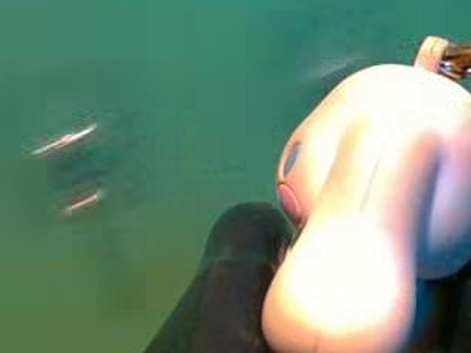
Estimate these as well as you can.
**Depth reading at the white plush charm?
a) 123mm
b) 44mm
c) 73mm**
c) 73mm

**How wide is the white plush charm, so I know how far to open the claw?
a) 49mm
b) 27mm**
b) 27mm

